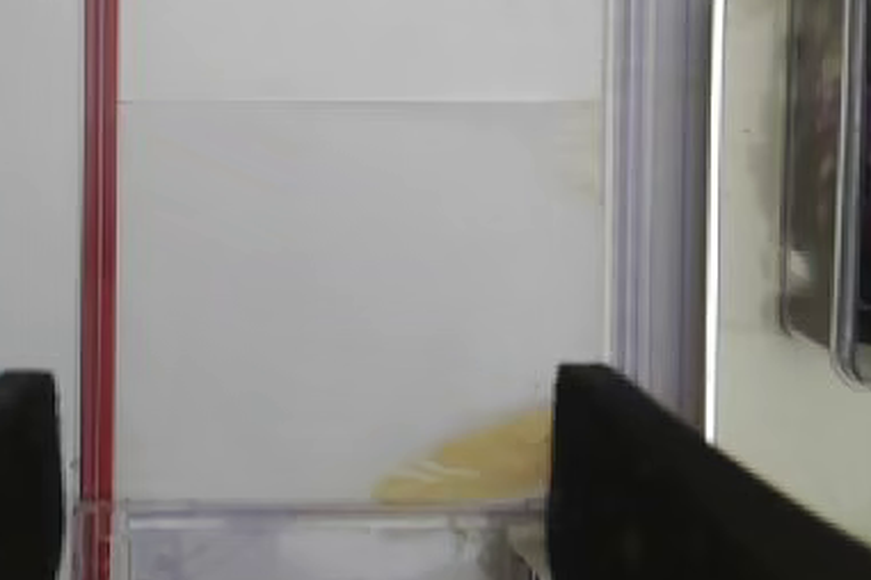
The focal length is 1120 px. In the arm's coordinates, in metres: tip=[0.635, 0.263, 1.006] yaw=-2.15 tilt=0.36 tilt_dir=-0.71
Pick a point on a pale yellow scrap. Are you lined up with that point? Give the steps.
Pale yellow scrap: pixel (481, 460)
Where the gripper would land: (259, 269)
Gap right in the image ~ 0.070 m
Gap up in the image ~ -0.060 m
Image right, in the arm's axes = (cos(yaw), sin(yaw)) = (cos(-2.15), sin(-2.15)) = (-0.547, -0.837)
Image up, in the arm's axes = (-sin(yaw), cos(yaw)) = (0.837, -0.547)
Move = gap right * image right + gap up * image up = 0.070 * (-0.547, -0.837) + (-0.060) * (0.837, -0.547) = (-0.089, -0.026) m
New position = tip + move = (0.635, 0.263) + (-0.089, -0.026) = (0.546, 0.237) m
Distance to move = sqrt((-0.089)**2 + (-0.026)**2) = 0.093 m
Lined up (within 0.02 m)? 0.093 >= 0.02, so no
